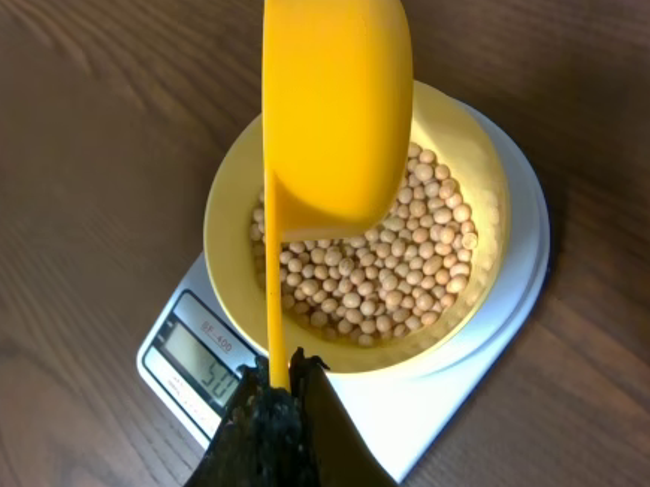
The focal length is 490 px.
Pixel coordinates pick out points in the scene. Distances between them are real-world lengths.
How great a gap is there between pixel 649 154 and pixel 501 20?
0.333 ft

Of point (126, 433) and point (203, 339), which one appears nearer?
point (203, 339)

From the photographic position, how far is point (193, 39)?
33.5 centimetres

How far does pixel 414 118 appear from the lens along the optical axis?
0.20m

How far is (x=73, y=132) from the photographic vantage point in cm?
35.2

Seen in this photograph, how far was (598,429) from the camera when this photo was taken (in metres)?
0.22

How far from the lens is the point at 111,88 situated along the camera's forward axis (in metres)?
0.35

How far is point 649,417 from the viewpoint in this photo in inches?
8.52

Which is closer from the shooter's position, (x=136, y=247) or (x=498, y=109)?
(x=498, y=109)

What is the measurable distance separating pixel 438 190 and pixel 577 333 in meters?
0.09

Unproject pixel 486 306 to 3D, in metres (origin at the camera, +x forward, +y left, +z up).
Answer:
(0.206, -0.065, -0.026)

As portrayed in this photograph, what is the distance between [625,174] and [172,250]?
247 millimetres

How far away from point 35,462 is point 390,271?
10.63 inches

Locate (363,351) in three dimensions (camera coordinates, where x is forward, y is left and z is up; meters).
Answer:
(0.200, -0.015, -0.044)

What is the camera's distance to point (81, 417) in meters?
0.30

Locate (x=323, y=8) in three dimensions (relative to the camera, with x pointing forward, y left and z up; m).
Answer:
(0.103, 0.000, 0.051)

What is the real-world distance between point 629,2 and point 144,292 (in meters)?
0.31

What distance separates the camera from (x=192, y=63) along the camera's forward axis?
0.33m

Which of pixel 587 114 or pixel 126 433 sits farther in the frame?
pixel 126 433

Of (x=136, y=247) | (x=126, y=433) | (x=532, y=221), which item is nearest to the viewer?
(x=532, y=221)

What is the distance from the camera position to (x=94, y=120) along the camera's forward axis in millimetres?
348

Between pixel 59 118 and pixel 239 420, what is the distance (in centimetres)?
36.8

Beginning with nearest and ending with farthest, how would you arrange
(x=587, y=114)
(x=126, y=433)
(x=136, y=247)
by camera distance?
(x=587, y=114)
(x=126, y=433)
(x=136, y=247)
